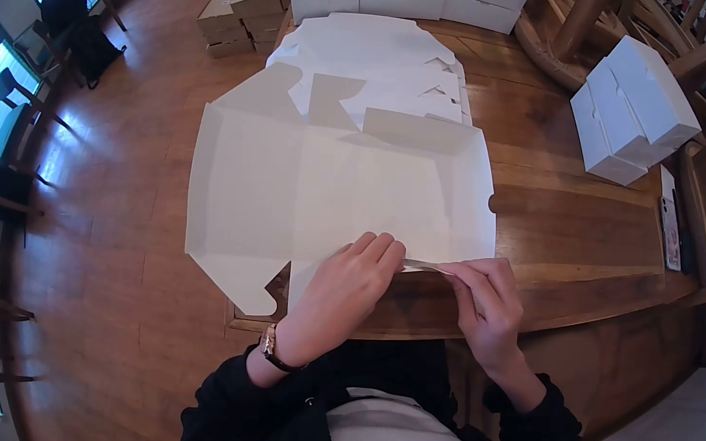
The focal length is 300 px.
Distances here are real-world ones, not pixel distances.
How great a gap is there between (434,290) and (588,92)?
45.4 cm

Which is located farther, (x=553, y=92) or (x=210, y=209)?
(x=553, y=92)

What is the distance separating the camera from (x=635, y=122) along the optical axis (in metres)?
0.265

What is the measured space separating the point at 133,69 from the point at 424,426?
2.477 metres

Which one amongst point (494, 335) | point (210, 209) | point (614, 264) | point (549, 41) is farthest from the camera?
point (549, 41)

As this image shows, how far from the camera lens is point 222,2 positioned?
1.143 metres

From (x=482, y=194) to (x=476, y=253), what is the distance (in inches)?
2.57

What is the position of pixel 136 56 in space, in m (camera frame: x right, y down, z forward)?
(-1.698, -1.250, 1.563)

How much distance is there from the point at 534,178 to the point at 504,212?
88 mm

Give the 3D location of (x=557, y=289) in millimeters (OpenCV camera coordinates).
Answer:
(292, 100, 344)

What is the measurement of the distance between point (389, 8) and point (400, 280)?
485 millimetres

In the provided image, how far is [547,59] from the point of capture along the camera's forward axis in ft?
1.339

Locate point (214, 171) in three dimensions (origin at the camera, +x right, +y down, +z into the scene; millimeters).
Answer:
(-148, -51, 288)

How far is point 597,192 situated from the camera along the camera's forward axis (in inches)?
15.02

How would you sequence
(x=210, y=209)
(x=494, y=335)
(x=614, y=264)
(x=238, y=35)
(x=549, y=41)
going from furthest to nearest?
(x=238, y=35) > (x=549, y=41) > (x=614, y=264) > (x=210, y=209) > (x=494, y=335)

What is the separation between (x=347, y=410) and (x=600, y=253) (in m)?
0.451

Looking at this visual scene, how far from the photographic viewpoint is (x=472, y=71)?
44.6cm

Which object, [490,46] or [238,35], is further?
[238,35]

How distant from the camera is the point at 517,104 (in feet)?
1.410

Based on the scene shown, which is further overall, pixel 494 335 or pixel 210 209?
pixel 210 209

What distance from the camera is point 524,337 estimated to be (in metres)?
0.554

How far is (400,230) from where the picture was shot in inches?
13.69

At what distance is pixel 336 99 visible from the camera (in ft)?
1.074
